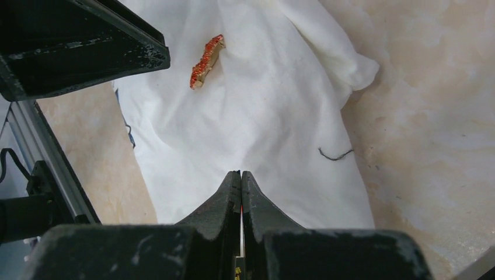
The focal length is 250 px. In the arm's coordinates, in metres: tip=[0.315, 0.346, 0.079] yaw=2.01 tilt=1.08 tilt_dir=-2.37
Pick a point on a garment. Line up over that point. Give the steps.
Garment: pixel (251, 123)
Spot straight below the gripper: (283, 175)
Offset right in the picture ≈ 0.003 m
Offset up in the picture ≈ 0.032 m
Picture right, in the arm's axes = (cos(yaw), sin(yaw)) = (cos(2.01), sin(2.01)) = (-0.425, 0.905)
Picture up, in the arm's axes = (-sin(yaw), cos(yaw)) = (-0.905, -0.425)
Move = offset right × picture right + offset up × picture up = 0.003 × (-0.425, 0.905) + 0.032 × (-0.905, -0.425) = (-0.030, -0.011) m
Target = tip + move = (0.315, 0.346) + (-0.030, -0.011) = (0.285, 0.335) m
Distance to move = √((-0.030)² + (-0.011)²) = 0.032 m
Already lined up (within 0.02 m)? 0.032 ≥ 0.02, so no
